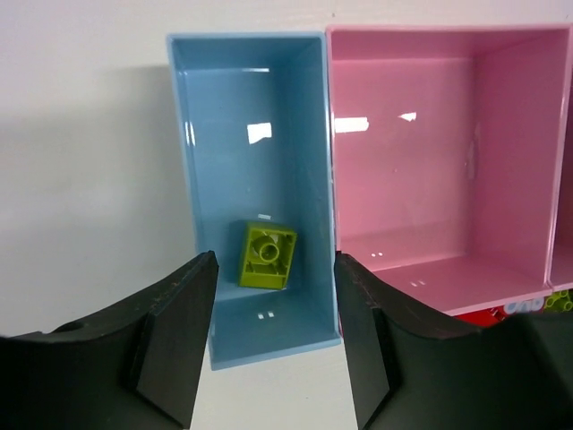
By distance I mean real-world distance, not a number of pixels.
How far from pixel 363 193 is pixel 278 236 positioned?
0.076 m

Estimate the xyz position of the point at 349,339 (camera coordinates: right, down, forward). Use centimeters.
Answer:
(1.9, 4.0, 11.3)

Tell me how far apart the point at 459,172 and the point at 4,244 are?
32.5cm

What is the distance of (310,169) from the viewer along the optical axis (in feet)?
0.682

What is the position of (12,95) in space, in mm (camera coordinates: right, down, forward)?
(-161, -70, 203)

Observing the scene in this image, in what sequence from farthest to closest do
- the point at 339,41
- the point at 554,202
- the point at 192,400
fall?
the point at 554,202 → the point at 339,41 → the point at 192,400

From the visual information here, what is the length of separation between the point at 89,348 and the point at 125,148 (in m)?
0.193

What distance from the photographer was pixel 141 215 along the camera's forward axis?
0.761 feet

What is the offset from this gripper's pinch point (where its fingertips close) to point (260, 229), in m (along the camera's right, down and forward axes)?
(-0.012, -0.009, 0.081)

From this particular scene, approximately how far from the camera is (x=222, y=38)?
0.159m

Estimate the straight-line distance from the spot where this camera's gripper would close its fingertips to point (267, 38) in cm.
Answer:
10.4

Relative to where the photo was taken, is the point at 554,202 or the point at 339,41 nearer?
the point at 339,41

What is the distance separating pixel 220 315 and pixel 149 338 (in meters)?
0.162

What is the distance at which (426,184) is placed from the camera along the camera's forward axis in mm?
275

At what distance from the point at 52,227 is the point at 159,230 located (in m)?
0.065

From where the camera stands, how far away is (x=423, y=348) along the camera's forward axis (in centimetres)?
5.2

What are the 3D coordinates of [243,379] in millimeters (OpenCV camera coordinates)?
(-37, 128, 273)

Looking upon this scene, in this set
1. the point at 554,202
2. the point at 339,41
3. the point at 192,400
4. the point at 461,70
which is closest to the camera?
the point at 192,400

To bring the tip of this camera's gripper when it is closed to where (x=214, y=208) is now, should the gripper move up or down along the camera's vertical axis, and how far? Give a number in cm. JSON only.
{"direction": "up", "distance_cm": 2.3}

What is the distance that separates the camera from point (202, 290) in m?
0.125

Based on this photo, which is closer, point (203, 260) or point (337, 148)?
point (203, 260)

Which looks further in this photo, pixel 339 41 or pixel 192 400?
pixel 339 41

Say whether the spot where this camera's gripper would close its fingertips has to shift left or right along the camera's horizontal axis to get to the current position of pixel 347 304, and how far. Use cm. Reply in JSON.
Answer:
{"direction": "right", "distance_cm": 2.6}

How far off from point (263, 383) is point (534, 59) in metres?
0.297

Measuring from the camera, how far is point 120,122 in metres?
0.218

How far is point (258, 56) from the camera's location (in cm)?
19.9

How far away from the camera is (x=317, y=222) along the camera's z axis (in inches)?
8.17
